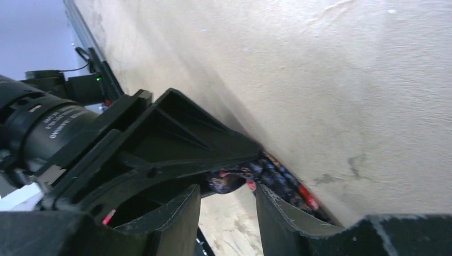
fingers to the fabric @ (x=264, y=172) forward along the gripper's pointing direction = 2.5 centimeters
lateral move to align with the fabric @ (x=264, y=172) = 2.9 centimeters right
